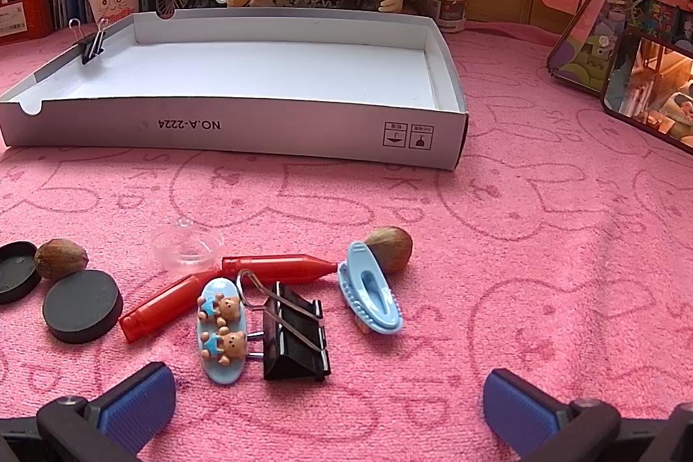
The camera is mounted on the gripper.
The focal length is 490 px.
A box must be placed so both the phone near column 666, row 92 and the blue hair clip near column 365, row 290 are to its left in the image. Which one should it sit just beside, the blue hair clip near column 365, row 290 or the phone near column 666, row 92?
The phone
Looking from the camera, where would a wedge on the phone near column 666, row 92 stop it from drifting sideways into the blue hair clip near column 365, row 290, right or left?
Left
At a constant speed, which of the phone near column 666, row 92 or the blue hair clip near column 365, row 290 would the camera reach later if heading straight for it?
The phone
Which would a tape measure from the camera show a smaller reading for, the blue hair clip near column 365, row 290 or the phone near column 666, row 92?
The blue hair clip
